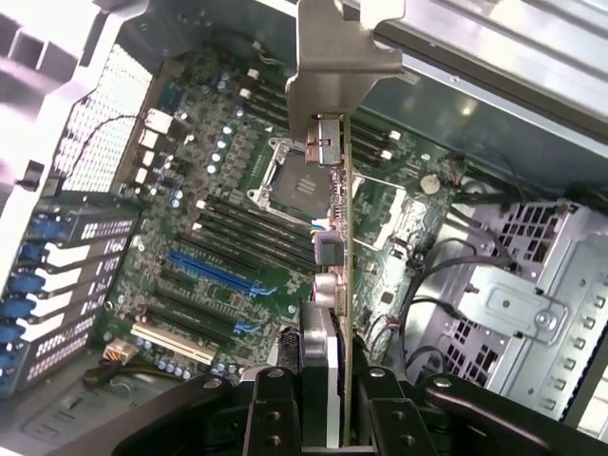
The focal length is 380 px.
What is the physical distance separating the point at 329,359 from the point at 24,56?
0.403m

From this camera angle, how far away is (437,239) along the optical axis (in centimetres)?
38.3

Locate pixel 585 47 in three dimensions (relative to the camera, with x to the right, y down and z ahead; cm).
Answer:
(28.3, -18.6, 37.1)

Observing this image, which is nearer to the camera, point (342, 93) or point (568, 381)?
point (342, 93)

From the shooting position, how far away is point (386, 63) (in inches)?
3.66

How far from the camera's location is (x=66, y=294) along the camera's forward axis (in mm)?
298

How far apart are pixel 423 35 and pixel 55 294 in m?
0.408

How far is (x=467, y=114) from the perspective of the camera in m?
0.263

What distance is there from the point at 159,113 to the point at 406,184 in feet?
0.802

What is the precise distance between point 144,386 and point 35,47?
33.2 cm

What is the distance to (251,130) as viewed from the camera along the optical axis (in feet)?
1.198

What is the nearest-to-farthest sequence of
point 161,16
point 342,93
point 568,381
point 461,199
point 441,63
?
point 342,93
point 441,63
point 161,16
point 568,381
point 461,199

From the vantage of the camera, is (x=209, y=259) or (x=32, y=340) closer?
(x=32, y=340)

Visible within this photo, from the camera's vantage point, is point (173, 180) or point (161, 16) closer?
point (161, 16)

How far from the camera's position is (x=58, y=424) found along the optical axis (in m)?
0.276

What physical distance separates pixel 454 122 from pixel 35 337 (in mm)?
361

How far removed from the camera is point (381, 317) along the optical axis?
384 millimetres

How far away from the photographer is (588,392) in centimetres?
30.8

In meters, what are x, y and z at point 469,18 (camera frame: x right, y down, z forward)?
(0.170, -0.219, 0.378)

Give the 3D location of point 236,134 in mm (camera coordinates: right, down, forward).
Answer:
(-66, -97, 369)

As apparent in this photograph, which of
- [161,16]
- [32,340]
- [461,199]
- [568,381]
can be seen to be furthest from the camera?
[461,199]

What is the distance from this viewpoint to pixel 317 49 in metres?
0.092

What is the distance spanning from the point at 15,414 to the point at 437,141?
417mm
